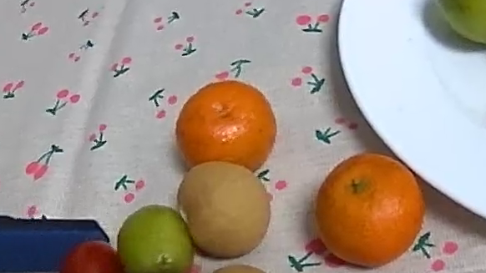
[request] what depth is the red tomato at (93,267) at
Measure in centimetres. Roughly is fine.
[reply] 19 cm
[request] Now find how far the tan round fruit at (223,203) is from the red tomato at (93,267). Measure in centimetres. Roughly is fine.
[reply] 5 cm
